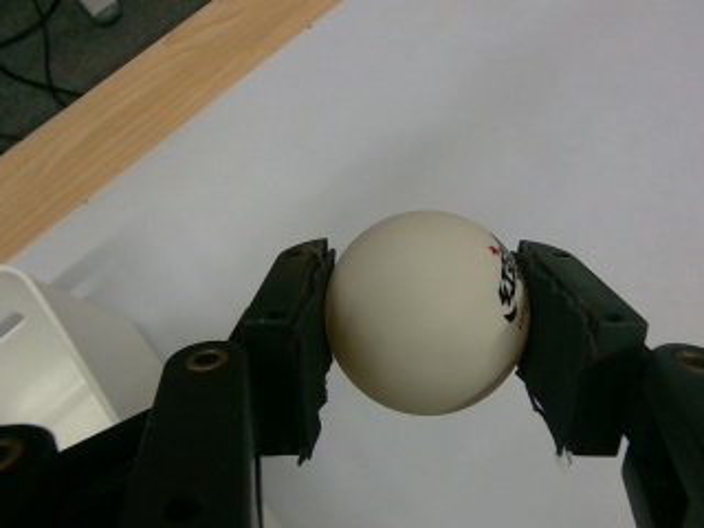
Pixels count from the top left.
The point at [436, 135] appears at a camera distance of 31.1 cm.
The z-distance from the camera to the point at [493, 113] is 31.1 cm.
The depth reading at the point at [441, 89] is 32.1 cm.
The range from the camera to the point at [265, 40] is 38.0 cm.
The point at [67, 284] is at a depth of 31.1 cm.
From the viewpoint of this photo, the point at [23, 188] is 36.6 cm away.
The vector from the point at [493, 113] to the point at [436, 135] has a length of 4.1 cm.
